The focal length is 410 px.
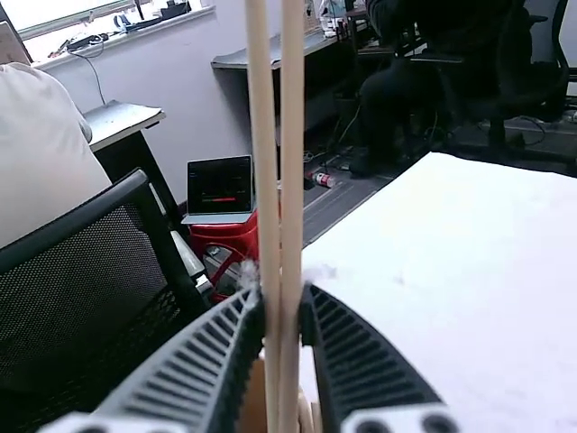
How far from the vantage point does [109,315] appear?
2.086 ft

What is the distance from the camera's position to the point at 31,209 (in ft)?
2.048

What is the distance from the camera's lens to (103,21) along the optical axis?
1.951 metres

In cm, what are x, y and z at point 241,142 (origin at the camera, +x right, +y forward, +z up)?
(-28.9, 243.0, 44.3)

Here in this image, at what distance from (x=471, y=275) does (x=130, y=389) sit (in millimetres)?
466

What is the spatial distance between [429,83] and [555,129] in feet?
2.779

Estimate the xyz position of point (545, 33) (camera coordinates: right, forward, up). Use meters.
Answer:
(0.974, 1.542, 0.696)

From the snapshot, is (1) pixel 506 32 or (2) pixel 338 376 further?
(1) pixel 506 32

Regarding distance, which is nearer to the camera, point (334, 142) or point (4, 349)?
point (4, 349)

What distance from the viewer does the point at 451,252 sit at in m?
0.519

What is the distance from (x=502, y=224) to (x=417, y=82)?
1.347m

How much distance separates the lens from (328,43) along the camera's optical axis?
2095mm

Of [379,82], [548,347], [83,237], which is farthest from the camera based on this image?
[379,82]

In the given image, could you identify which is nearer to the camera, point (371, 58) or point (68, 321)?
point (68, 321)

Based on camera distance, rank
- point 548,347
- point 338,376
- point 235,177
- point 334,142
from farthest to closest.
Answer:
1. point 334,142
2. point 235,177
3. point 548,347
4. point 338,376

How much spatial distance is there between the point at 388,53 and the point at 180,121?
43.39 inches

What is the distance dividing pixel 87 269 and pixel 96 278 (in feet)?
0.088

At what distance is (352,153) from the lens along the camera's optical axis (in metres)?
2.486

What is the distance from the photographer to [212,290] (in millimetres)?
768

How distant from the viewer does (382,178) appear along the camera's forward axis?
2202 millimetres

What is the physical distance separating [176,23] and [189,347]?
7.398ft

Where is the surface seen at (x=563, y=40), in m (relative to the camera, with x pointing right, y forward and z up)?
(1.144, 1.688, 0.737)

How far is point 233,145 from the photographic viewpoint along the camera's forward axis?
240.1 centimetres
